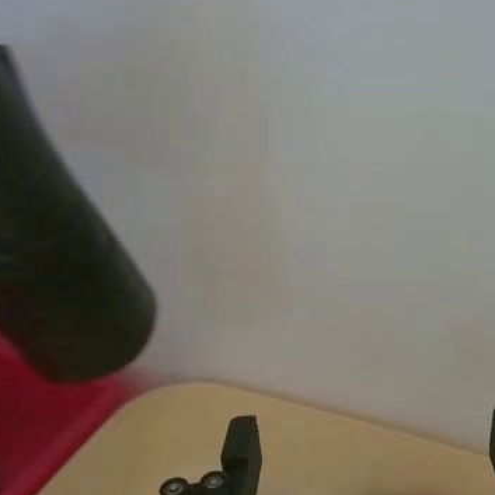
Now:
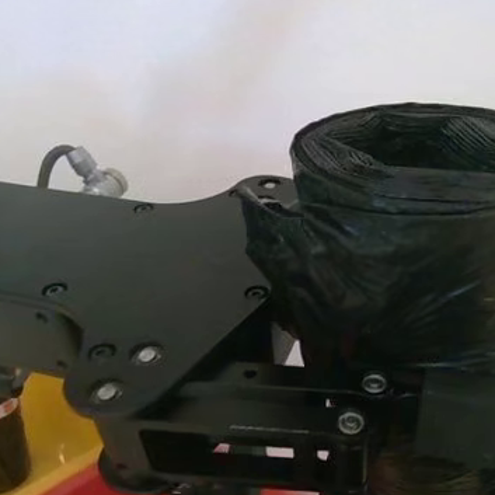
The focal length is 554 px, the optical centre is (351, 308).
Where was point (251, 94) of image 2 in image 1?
out of view
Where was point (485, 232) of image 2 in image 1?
moved
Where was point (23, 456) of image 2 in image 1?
out of view
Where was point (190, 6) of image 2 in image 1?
out of view
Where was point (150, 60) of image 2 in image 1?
out of view
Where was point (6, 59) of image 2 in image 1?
out of view
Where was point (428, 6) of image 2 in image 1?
out of view
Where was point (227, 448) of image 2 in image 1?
on the gripper
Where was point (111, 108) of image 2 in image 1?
out of view
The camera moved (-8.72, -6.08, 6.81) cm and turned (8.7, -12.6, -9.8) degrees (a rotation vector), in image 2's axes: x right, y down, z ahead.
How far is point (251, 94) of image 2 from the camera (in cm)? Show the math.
In image 1: out of view, so can't triangulate
Estimated depth: about 27.5 cm
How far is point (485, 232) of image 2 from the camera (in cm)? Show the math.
In image 1: it moved, so can't triangulate
Estimated depth: about 9.4 cm
